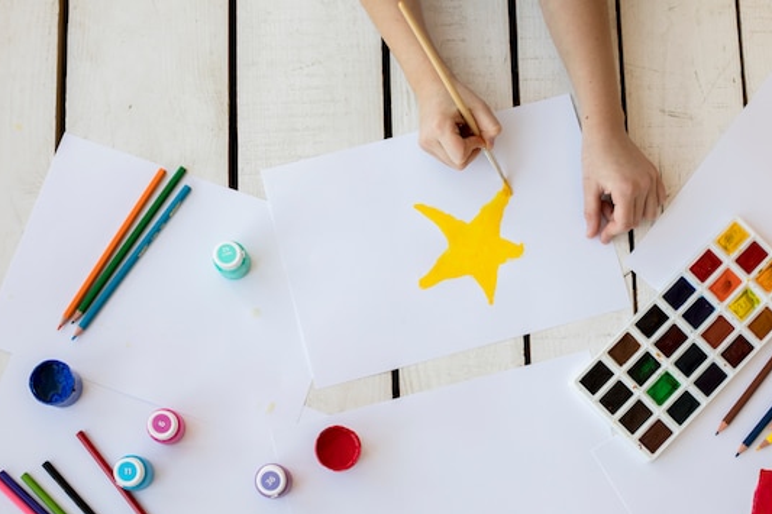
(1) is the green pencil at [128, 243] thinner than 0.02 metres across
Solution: Yes
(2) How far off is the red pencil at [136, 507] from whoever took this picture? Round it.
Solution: 1.2 metres
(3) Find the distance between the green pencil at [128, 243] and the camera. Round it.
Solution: 1.2 metres
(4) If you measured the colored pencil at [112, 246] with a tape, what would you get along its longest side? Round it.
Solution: 0.2 metres
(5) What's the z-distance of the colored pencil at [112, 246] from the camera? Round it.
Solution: 1.2 metres
